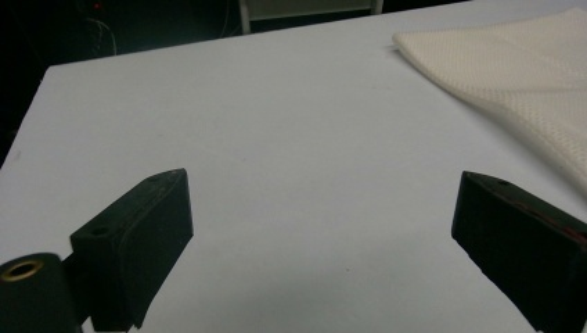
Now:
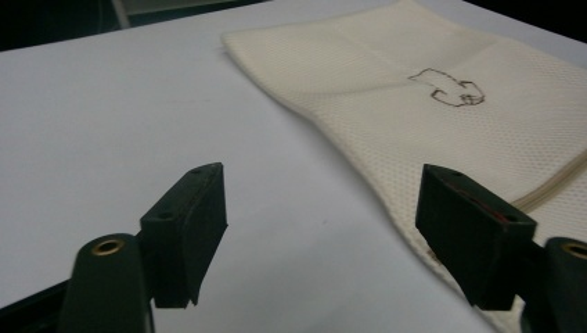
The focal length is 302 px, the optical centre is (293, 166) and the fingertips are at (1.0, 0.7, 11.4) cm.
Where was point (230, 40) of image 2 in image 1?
[403, 40]
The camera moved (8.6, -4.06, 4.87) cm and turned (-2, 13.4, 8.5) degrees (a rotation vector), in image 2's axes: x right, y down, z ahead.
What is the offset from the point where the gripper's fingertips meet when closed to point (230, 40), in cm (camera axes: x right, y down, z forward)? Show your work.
Same point in image 1: (403, 40)
Lens distortion: small
Corrected for the turn = (403, 40) rotated by (2, -13.4, -8.5) degrees = (310, 24)
Disparity in x = 310 - 230 = 80 px
Pixels from centre = 310 - 293 = 17 px
Depth = (focal length · move right - pixels from centre · move ahead) / disparity = (302 · 8.6 - 17 · 4.87) / 80 = (2597.2 - 82.79) / 80 = 2514.41 / 80 = 31.4 cm
Right of the camera = (x - centre x) · depth / focal length = (230 - 293) · 31.4 / 302 = -6.6 cm
Down from the camera = (y - centre y) · depth / focal length = (40 - 166) · 31.4 / 302 = -13.1 cm
Offset = (right, down, depth) - fingertips = (-6.6, -13.1, 31.4) - (1.0, 0.7, 11.4) = (-7.6, -13.8, 20.0) cm
Would closing now pinch that exact spot? no
